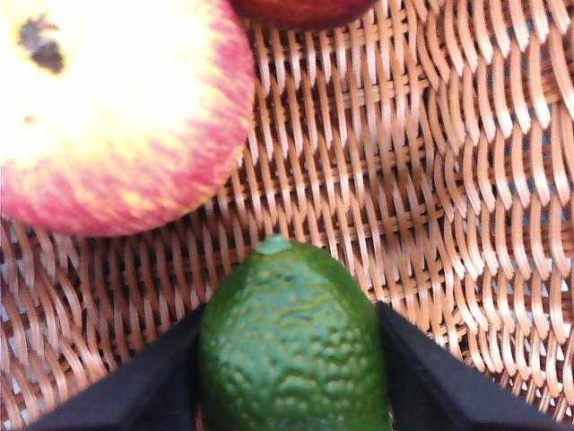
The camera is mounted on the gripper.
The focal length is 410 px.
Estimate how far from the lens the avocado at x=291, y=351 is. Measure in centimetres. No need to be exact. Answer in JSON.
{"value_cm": 8}
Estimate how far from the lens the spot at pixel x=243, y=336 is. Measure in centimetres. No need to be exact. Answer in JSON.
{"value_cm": 9}
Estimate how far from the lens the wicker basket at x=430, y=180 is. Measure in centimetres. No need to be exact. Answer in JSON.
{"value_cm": 15}
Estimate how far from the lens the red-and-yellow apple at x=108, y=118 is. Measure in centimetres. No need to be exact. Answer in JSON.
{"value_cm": 7}
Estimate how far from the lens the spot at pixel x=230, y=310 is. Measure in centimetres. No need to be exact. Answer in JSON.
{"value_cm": 9}
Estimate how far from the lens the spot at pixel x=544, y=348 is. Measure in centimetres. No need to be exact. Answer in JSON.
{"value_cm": 13}
